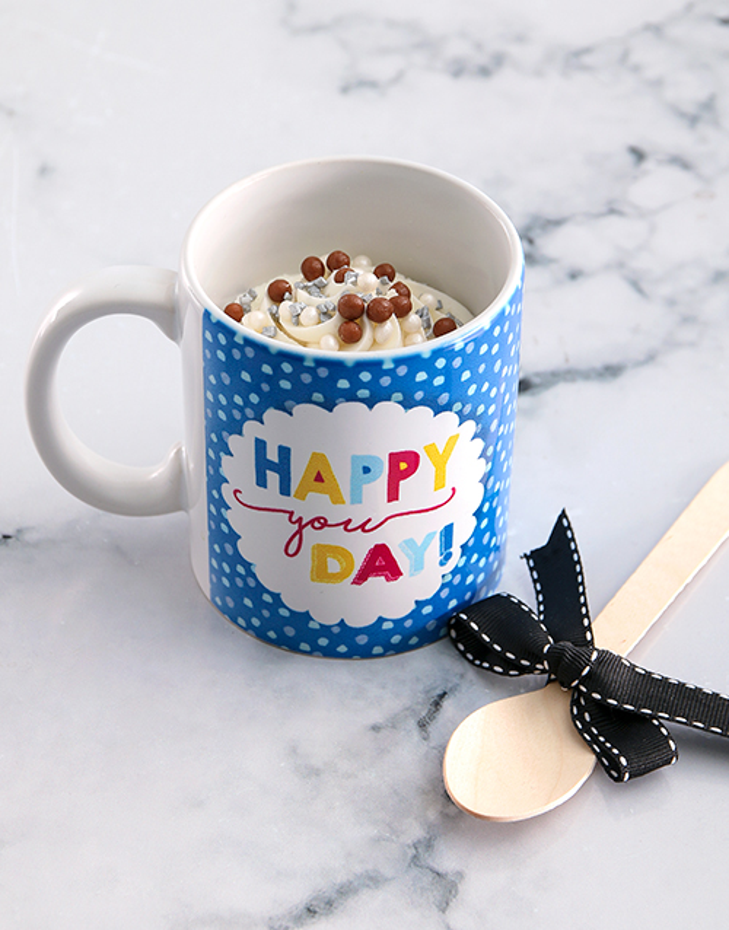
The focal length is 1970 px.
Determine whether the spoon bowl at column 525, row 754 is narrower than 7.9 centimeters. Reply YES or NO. YES.
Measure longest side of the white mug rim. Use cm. 8.1
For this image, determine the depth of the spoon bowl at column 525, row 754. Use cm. 47.4
